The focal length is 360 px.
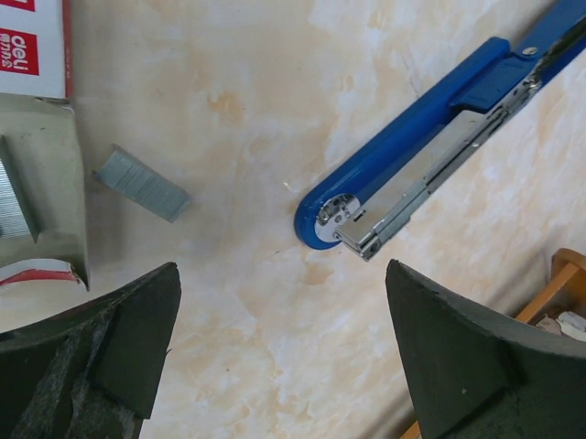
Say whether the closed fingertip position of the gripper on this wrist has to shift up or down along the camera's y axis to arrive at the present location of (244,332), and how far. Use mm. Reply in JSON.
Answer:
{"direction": "down", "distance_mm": 42}

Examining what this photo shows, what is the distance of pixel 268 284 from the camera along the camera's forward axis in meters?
0.196

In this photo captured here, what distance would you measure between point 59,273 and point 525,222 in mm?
351

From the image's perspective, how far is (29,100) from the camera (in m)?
0.104

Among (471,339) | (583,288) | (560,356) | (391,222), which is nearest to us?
(560,356)

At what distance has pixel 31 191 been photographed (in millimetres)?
117

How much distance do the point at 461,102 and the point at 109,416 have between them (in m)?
0.195

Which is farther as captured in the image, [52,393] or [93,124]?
[93,124]

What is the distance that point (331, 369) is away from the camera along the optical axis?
270 mm

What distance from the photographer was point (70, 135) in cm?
11.5

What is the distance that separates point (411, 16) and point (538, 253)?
0.316 m

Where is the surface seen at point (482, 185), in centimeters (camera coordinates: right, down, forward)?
(13.6, -2.7, 25.6)

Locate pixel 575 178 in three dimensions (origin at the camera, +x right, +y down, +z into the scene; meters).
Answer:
(0.264, -0.041, 0.331)

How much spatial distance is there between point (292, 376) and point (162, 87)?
8.01 inches

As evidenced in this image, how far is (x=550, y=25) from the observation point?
18.4cm

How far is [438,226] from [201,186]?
17.4 cm

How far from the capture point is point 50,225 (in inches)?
4.89

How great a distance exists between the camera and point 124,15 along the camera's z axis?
0.110 metres

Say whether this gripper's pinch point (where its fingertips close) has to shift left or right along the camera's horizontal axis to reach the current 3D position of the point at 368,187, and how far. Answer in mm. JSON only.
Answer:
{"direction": "right", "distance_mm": 43}

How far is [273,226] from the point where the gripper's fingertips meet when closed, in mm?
35

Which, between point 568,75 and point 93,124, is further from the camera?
point 568,75

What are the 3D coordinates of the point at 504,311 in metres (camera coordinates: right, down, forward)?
(0.236, 0.099, 0.397)

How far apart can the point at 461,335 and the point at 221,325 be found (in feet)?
0.445

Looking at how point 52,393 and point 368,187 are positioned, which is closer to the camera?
point 52,393

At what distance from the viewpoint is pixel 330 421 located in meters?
0.311

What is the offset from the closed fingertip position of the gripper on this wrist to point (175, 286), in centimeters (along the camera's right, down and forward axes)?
(-4.2, 0.5, -0.9)

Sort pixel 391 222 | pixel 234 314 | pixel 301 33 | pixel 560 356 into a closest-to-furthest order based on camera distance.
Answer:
pixel 560 356 < pixel 301 33 < pixel 391 222 < pixel 234 314
